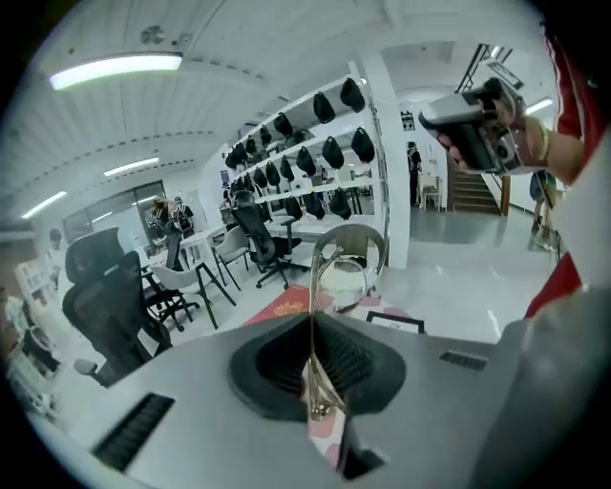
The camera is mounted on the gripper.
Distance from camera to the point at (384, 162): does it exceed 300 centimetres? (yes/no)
no
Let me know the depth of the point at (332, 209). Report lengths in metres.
1.170 metres
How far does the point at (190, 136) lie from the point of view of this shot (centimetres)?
213.5 centimetres
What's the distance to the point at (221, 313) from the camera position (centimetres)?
134.3 centimetres
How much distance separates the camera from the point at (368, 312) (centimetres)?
38.0 centimetres
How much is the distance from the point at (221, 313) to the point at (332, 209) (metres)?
1.581 metres
